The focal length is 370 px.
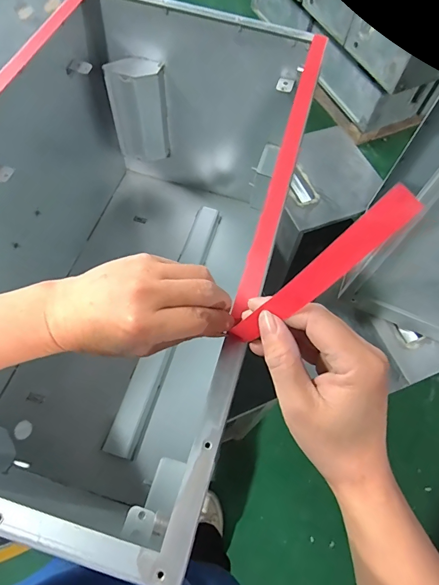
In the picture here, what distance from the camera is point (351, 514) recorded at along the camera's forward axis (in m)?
0.204

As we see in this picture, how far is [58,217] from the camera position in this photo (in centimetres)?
59.3

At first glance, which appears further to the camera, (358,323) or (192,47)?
(358,323)

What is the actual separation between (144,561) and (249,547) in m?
1.124

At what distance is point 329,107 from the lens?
6.550ft

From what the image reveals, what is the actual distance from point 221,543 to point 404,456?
0.680m

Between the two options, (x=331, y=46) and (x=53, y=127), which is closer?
(x=53, y=127)

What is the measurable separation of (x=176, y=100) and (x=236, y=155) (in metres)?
0.133

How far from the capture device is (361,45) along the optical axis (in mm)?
1409

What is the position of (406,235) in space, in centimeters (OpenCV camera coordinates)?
(31.1, -9.5, 61.8)

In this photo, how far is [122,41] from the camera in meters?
0.503

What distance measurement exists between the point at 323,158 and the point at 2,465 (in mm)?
977

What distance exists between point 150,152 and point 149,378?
368 mm

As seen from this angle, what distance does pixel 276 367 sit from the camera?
0.204 meters

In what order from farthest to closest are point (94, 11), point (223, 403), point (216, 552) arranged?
point (216, 552)
point (94, 11)
point (223, 403)

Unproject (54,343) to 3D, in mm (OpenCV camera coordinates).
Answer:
(-102, 32, 229)

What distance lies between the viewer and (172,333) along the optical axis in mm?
216

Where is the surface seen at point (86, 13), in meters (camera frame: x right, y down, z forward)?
(-0.165, -0.347, 0.461)

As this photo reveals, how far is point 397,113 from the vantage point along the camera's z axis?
1.647 m

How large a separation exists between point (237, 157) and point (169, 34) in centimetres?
21.1

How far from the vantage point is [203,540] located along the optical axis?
1.039 meters

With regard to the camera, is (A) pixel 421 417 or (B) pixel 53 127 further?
(A) pixel 421 417

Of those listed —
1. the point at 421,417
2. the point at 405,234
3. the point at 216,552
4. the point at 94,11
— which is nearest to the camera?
the point at 94,11
